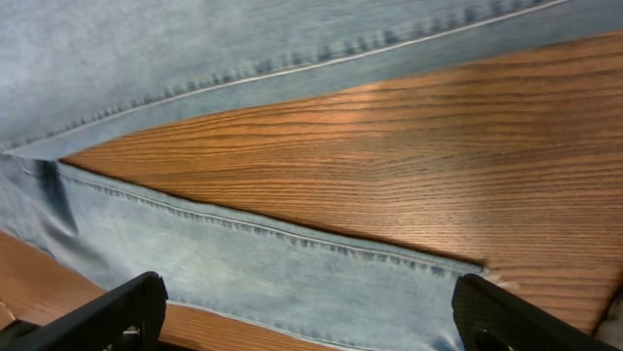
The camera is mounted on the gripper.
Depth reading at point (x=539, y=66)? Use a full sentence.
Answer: Relative to the camera, point (x=539, y=66) sits at a depth of 18 cm.
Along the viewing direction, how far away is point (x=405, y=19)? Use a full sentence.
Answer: Point (x=405, y=19) has a depth from the camera of 20 cm.
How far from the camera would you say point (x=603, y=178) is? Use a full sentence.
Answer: Point (x=603, y=178) appears at a camera distance of 19 cm.
